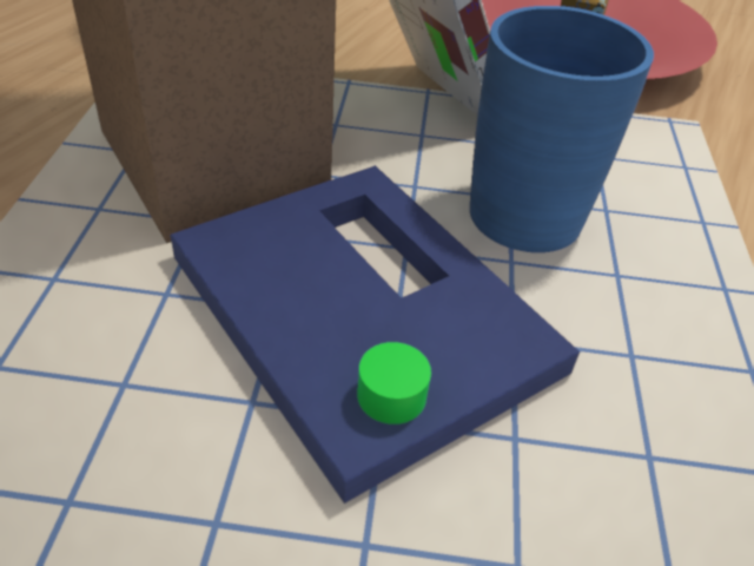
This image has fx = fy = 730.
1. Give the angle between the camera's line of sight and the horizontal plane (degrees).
44
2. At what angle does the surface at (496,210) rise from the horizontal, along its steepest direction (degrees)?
85
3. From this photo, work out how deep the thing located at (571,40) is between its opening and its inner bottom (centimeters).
8.0
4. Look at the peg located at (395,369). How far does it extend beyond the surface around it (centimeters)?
1.3
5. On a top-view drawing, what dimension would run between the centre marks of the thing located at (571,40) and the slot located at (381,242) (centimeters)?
7.8
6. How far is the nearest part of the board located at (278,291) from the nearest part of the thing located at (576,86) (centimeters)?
2.2
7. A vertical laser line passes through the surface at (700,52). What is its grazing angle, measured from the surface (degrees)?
60
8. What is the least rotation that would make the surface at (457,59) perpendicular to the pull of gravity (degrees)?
62
